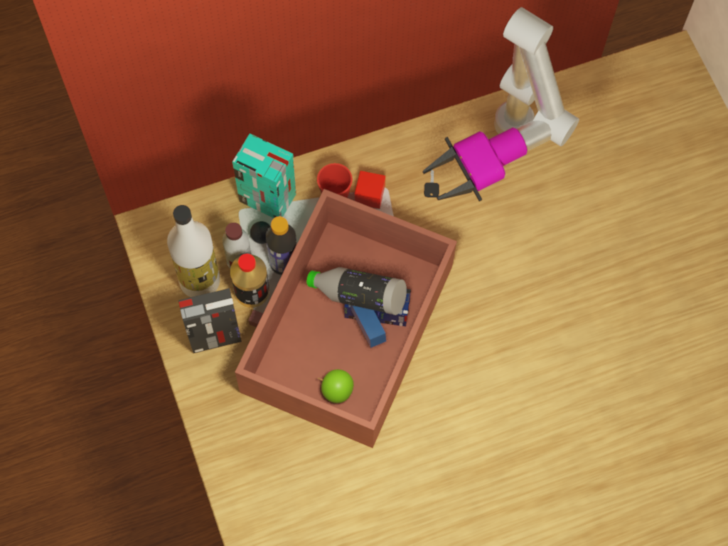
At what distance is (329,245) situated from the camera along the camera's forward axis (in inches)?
105.29

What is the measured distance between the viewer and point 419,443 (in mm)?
2536

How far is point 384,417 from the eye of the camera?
8.254 feet

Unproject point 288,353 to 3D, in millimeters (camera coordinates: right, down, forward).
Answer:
(-136, 147, 2594)

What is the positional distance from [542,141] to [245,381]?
2.183 feet

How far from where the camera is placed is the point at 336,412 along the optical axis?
2.432m

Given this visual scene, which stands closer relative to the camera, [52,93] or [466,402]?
[466,402]

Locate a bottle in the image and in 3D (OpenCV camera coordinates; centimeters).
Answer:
[235, 242], at (-22.9, -5.4, 254.9)

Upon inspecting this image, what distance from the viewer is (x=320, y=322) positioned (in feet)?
8.586

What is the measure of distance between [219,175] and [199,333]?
844 mm

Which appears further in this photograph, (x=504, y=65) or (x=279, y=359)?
(x=504, y=65)

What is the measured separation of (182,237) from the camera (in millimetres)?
2427

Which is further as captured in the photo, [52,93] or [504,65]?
[52,93]

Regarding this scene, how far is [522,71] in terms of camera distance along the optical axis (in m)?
2.525

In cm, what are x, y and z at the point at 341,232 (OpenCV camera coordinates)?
(-4.2, -7.6, 268.4)

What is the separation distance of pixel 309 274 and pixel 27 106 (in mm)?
1356

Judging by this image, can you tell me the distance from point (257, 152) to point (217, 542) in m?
1.036

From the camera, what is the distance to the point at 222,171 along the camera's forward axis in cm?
327.1
